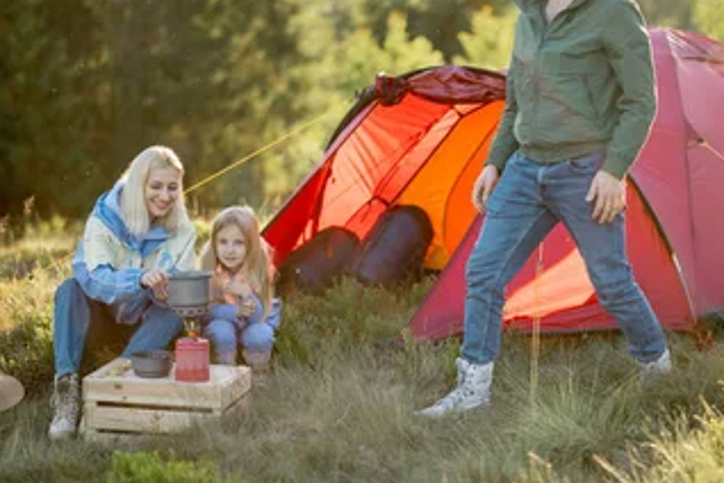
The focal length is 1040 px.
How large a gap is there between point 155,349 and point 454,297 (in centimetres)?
154

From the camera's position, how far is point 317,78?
27820mm

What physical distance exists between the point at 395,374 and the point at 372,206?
9.73 ft

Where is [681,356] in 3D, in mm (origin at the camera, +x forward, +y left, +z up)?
(4701, -1469, -529)

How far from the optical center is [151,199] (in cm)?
484

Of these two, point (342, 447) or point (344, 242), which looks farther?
point (344, 242)

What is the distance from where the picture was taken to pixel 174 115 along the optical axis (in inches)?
1026

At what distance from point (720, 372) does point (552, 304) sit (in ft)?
4.26

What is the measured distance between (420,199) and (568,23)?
154 inches

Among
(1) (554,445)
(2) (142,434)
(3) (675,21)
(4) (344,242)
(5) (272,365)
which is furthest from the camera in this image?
(3) (675,21)

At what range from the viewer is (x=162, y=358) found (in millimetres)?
4399

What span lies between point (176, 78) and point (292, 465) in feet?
76.8

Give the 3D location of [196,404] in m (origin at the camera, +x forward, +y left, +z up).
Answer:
(4.29, 0.66, -0.66)

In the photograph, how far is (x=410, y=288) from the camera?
6867mm

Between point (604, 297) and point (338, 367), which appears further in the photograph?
point (338, 367)

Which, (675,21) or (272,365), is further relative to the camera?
(675,21)

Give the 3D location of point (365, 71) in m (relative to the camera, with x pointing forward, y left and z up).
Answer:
(23.37, -0.09, 3.79)

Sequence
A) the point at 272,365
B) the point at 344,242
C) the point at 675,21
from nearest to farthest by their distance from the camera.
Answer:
the point at 272,365
the point at 344,242
the point at 675,21

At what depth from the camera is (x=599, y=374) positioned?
4.65 metres

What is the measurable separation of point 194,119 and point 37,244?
16412 mm

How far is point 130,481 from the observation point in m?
3.32

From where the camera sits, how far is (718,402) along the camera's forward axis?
3.98 metres

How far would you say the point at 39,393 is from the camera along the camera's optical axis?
513 centimetres
